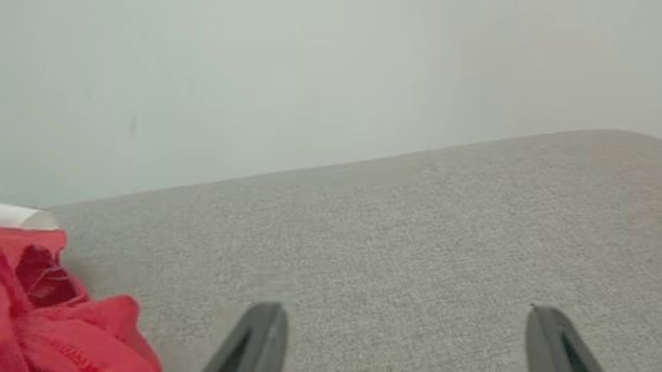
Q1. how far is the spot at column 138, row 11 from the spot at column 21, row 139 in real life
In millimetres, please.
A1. Approx. 168 mm

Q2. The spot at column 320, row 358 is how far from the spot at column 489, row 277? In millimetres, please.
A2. Approx. 93 mm

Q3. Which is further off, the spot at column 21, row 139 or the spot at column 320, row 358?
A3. The spot at column 21, row 139

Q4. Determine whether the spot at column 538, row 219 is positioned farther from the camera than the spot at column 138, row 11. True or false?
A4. False

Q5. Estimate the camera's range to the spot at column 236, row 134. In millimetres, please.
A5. Approx. 645 mm

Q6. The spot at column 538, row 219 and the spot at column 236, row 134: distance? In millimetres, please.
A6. Approx. 380 mm

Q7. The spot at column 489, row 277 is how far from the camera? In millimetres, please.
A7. Approx. 287 mm

